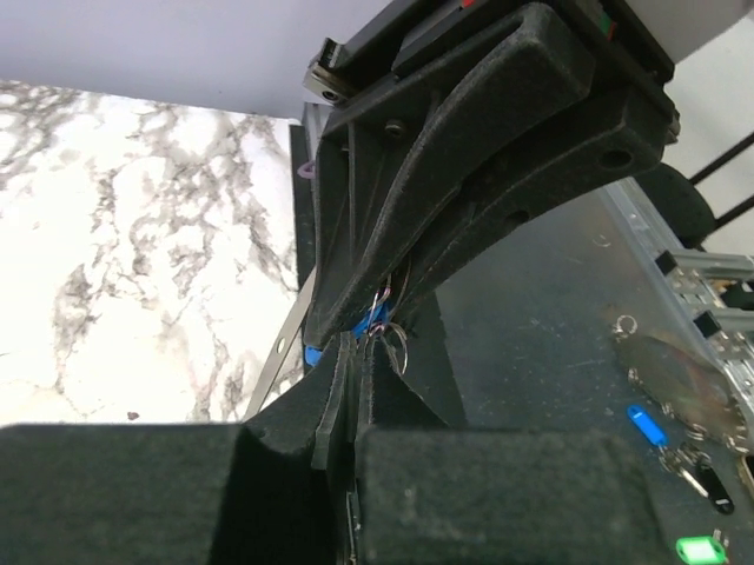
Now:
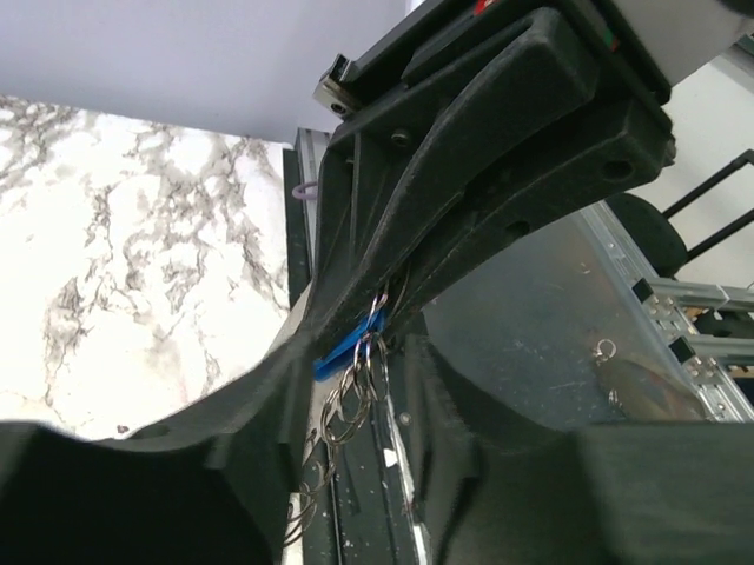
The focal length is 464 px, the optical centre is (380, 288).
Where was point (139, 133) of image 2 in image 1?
[143, 114]
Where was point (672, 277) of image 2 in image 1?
[698, 247]
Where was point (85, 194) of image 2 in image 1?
[90, 179]
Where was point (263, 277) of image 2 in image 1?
[270, 258]
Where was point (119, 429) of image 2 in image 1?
[129, 415]
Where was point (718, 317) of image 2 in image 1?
[746, 289]
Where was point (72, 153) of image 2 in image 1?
[76, 137]
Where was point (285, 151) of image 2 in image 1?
[292, 127]
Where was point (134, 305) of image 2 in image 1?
[142, 291]
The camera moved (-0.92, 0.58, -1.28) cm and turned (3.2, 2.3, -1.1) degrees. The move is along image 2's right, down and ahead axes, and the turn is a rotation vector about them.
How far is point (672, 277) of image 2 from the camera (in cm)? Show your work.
In image 1: (698, 247)
Lens distortion: small
With the camera's turn undone = (698, 247) rotated by (-3.2, -2.3, 1.1) degrees = (671, 279)
Disparity in y = 279 - 277 = 2 px, too small to triangulate
Depth by eye ~ 123.8 cm
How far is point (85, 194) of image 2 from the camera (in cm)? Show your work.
In image 1: (90, 179)
Lens distortion: small
With the camera's turn undone = (90, 179) rotated by (-3.2, -2.3, 1.1) degrees = (69, 198)
Disparity in x = 69 - 85 = -16 px
Pixels from centre = 69 - 380 = -311 px
Depth = (focal length * move right - pixels from centre * move ahead) / disparity = (464 * (-0.92) - (-311) * (-1.28)) / (-16) = (-426.88 - 398.08) / (-16) = -824.96 / (-16) = 51.6 cm
